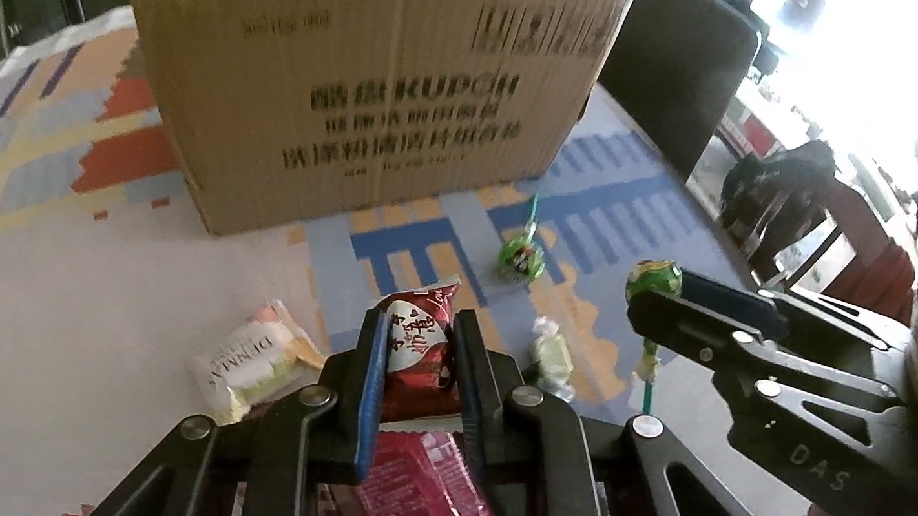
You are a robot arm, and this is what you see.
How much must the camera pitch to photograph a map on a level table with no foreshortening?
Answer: About 35°
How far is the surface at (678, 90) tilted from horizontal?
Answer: About 74°
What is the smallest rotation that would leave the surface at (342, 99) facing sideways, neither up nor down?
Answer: About 3°
